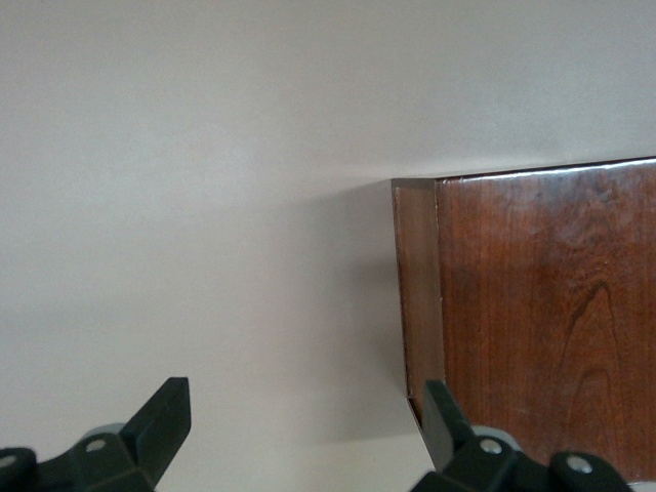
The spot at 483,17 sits 0.54 m from the camera.
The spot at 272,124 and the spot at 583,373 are 0.48 m apart.
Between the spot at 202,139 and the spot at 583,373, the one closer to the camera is the spot at 583,373.
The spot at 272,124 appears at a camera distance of 0.55 m.
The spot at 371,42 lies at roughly 0.54 m from the camera.
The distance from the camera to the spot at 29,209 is 0.56 m.
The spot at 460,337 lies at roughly 0.39 m from the camera.
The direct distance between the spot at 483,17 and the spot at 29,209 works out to 0.69 m.
